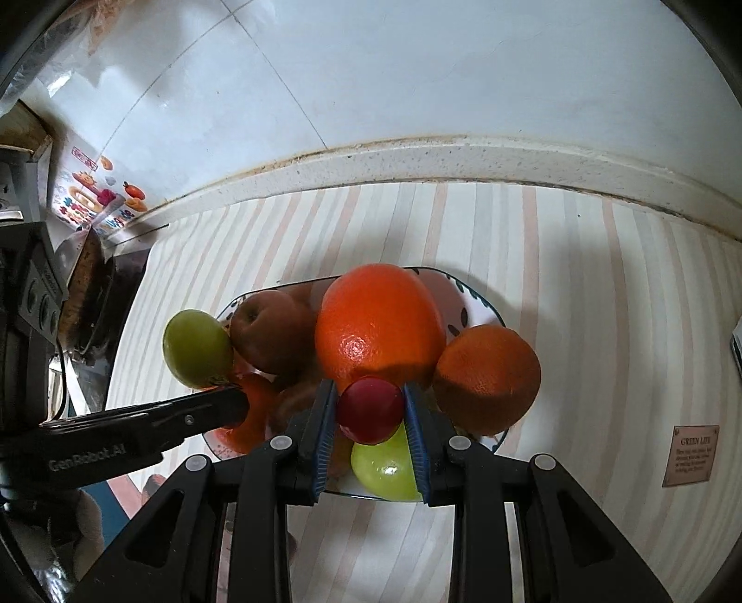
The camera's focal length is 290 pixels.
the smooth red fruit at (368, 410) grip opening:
27 millimeters
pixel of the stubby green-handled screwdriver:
not in this picture
